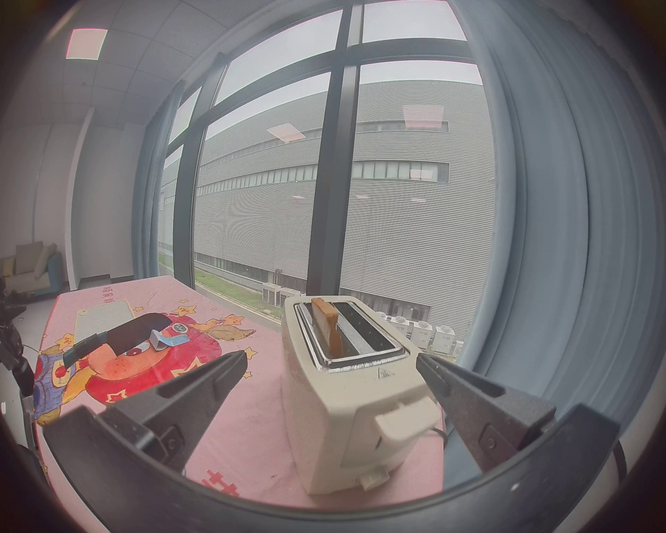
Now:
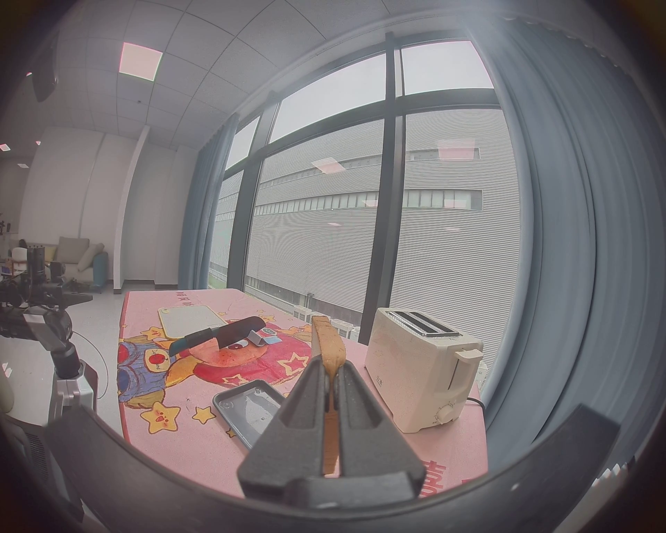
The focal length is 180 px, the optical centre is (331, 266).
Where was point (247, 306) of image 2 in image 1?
[172, 295]
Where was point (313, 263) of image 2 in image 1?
[255, 238]
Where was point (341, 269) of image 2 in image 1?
[285, 243]
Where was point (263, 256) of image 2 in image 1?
[207, 235]
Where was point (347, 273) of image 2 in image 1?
[292, 247]
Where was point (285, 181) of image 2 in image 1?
[226, 148]
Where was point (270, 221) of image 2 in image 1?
[212, 195]
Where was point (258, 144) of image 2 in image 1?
[201, 111]
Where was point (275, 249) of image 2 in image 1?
[218, 226]
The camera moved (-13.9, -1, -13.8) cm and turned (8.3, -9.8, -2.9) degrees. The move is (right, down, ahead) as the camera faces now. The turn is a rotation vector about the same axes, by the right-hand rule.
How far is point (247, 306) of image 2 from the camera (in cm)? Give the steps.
In image 1: (172, 295)
Lens distortion: too large to triangulate
Depth ≈ 75.3 cm
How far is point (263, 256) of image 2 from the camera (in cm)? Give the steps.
In image 1: (207, 235)
Lens distortion: too large to triangulate
Depth ≈ 160.5 cm
